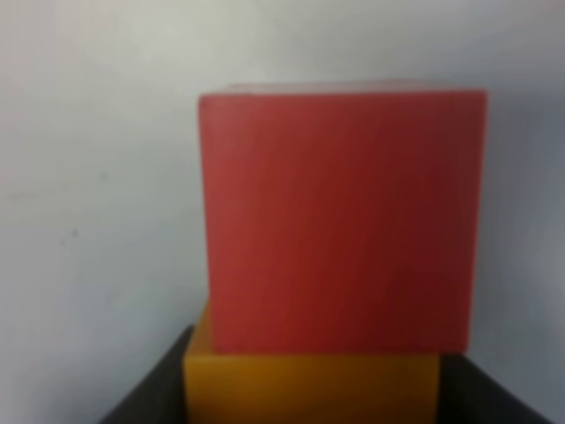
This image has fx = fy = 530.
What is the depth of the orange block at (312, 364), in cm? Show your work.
True span ≈ 4.4 cm
Edges: (183, 364), (439, 364)
Span in the image = 439 - 183 = 256 px
Distance from the camera = focal length × true span / span in the image = 530 × 4.4 / 256 = 9.1 cm
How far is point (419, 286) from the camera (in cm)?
8.5
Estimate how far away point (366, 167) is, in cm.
7.9
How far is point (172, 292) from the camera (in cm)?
12.5
